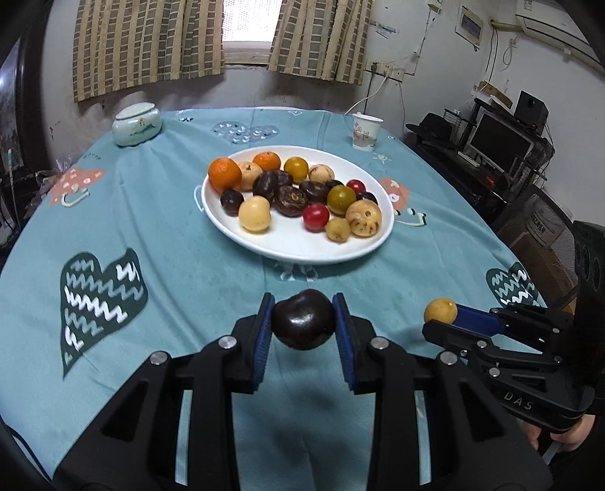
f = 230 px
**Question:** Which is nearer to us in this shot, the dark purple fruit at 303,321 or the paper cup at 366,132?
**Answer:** the dark purple fruit

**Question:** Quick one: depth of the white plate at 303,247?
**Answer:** 25.9 centimetres

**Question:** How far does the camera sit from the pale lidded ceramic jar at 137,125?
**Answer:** 38.4 centimetres

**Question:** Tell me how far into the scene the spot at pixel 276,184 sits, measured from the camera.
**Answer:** 28.2 centimetres

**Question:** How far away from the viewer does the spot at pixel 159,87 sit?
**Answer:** 80.4 centimetres

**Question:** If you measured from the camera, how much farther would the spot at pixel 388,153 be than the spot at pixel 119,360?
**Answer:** 36.9 centimetres

